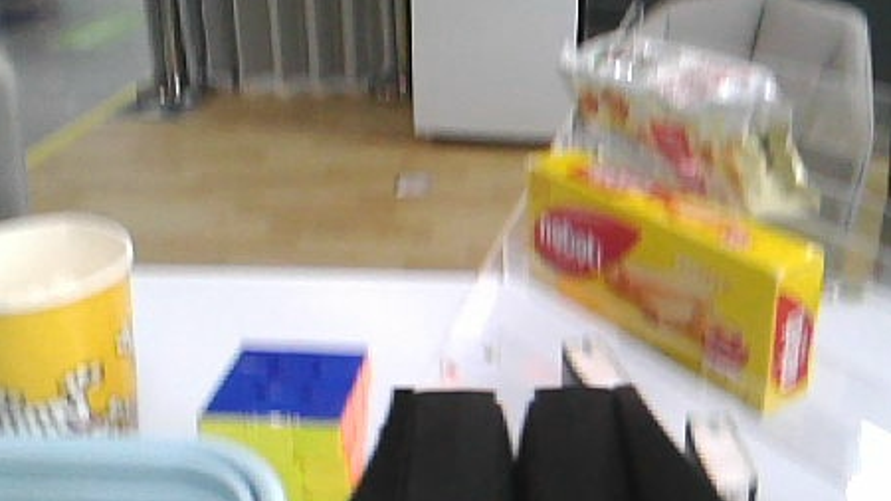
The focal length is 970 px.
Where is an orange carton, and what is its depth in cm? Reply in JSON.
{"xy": [715, 288], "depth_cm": 50.6}
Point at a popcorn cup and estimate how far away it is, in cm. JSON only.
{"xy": [20, 339], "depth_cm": 56.0}
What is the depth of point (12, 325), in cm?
55.4
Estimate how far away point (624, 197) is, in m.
0.555
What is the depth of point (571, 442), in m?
0.101
